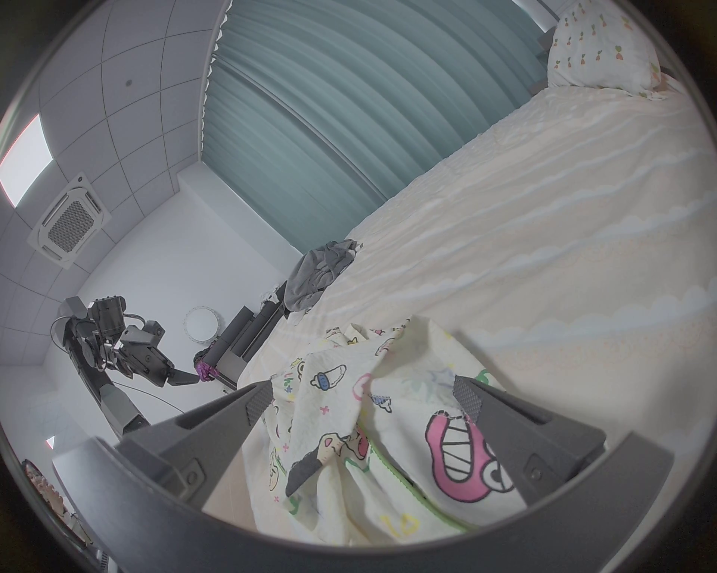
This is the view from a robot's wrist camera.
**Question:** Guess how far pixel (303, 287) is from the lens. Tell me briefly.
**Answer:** Pixel (303, 287) sits about 73.1 centimeters away.

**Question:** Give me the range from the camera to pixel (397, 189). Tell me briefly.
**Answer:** It's roughly 145.3 centimeters from the lens.

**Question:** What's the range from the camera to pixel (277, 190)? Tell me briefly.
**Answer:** Roughly 201.0 centimeters from the viewpoint.

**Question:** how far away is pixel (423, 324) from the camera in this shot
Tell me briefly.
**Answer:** It's about 15.8 centimeters away.

